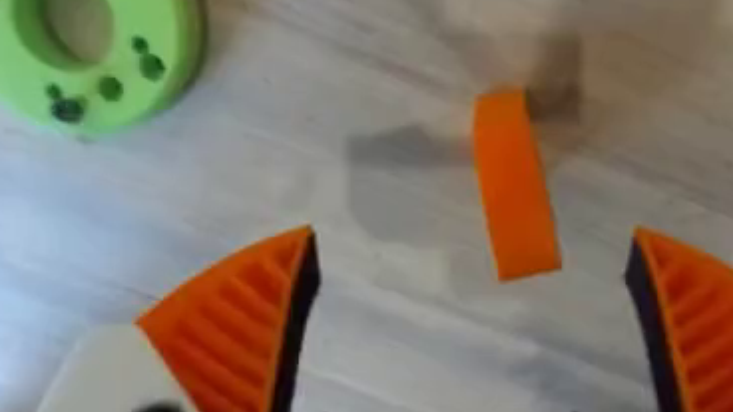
Is the surface at [650, 54] or the surface at [206, 233] the nearer one? Answer in a sentence. Answer: Of the surface at [650, 54] and the surface at [206, 233], the one in front from the camera's view is the surface at [650, 54].
Which is closer: the surface at [423, 64], the surface at [26, 170]? Answer in a sentence. Answer: Between the surface at [26, 170] and the surface at [423, 64], the nearer to the camera turns out to be the surface at [423, 64].
Please verify whether the lens is less than 18 inches from the surface at [445, 327]. Reply YES or NO. Answer: YES
What distance is the surface at [261, 130] from the camera at in inches? Tell me briefly. Answer: The depth of the surface at [261, 130] is 12.0 inches.
Along the viewing direction, how far away is the surface at [399, 130] in inches? Tell me briefly. Answer: The camera depth at the surface at [399, 130] is 11.6 inches.
